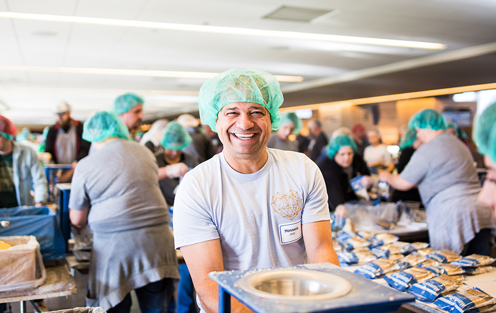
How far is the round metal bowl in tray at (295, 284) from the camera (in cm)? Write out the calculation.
Edges: (238, 281), (351, 288)
Physical size ≈ 26.9 cm
Size in pixels = √((351 - 238)² + (288 - 281)²) = 113 px
Focal length ≈ 400 px
Distance from the camera = focal length · physical size / size in pixels = 400 · 26.9 / 113 = 95.2 cm
